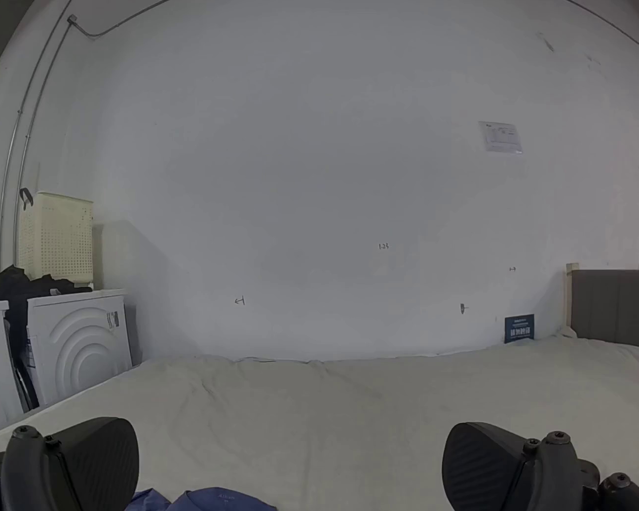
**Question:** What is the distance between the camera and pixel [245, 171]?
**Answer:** 125.6 cm

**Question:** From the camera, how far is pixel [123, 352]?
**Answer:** 107.8 cm

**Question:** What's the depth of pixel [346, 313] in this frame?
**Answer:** 116.6 cm

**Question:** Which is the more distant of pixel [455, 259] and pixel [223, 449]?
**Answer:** pixel [455, 259]

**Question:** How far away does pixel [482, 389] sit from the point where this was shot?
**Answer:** 65.0 cm

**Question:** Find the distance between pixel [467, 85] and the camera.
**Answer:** 117.9 cm

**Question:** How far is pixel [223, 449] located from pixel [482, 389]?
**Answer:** 69.0 cm

